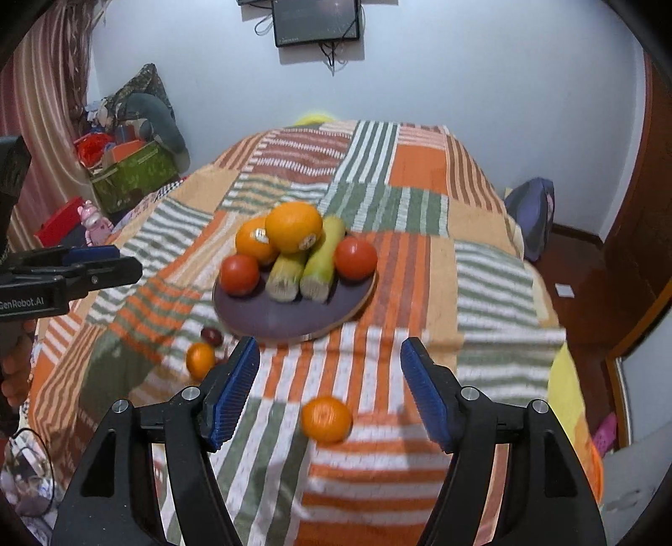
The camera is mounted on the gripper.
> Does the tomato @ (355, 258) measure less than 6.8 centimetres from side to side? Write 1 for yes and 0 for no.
1
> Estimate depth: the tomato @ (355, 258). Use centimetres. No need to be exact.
~26 centimetres
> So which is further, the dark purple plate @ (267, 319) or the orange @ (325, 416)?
the dark purple plate
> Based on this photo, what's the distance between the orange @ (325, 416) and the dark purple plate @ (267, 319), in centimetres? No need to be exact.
~13 centimetres
